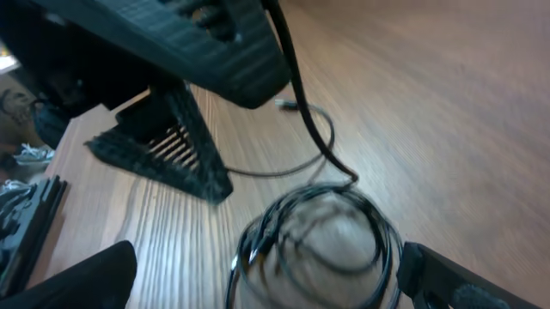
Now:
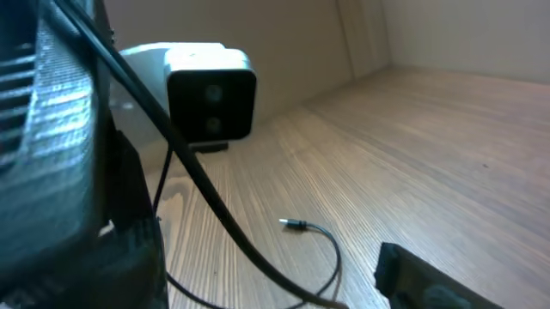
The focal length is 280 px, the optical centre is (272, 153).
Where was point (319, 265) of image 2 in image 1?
[296, 150]
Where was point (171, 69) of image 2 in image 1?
moved
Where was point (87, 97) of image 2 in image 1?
moved
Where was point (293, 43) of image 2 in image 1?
out of view
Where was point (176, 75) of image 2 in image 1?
moved
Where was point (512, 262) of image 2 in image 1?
[465, 148]
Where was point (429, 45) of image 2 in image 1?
out of view
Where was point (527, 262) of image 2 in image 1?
[476, 147]
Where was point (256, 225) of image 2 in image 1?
[238, 117]
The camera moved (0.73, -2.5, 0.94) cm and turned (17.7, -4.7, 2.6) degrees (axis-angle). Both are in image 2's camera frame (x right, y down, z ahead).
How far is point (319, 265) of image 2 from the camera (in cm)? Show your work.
Match in image 1: (296, 150)
Lens distortion: small
Corrected for the turn = (296, 150) rotated by (-17.7, 4.7, -2.6) degrees = (323, 238)
Disparity in y = 238 - 265 = -27 px
Pixels from centre = 238 - 153 = 85 px
Depth = (focal length · move down - pixels from centre · move ahead) / disparity = (280 · (-2.5) - 85 · 0.94) / (-27) = (-700 - 79.9) / (-27) = -779.9 / (-27) = 28.9 cm
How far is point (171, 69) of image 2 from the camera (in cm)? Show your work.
Match in image 1: it moved, so can't triangulate
Depth ≈ 11.8 cm
